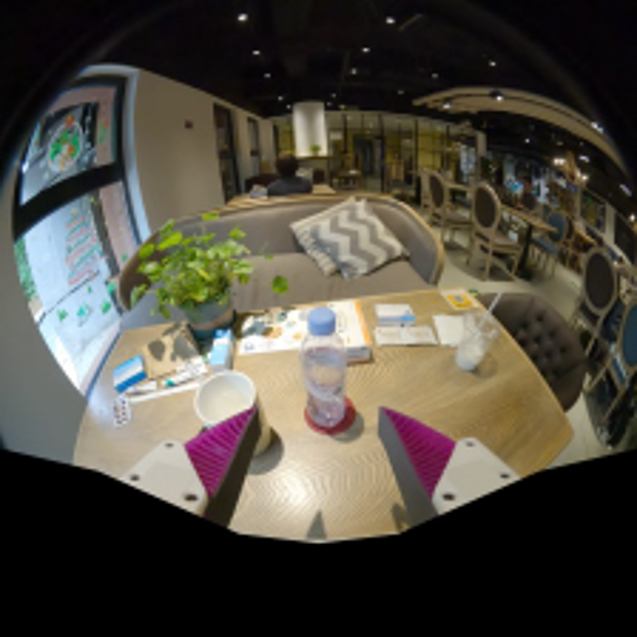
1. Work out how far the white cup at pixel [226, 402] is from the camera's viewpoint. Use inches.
13.1 in
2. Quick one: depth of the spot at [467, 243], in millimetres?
3032 mm
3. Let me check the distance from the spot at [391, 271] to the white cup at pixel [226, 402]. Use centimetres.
111.5 cm
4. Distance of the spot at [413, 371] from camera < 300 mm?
no
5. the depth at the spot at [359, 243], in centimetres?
125.1 cm
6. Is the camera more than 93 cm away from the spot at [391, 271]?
yes
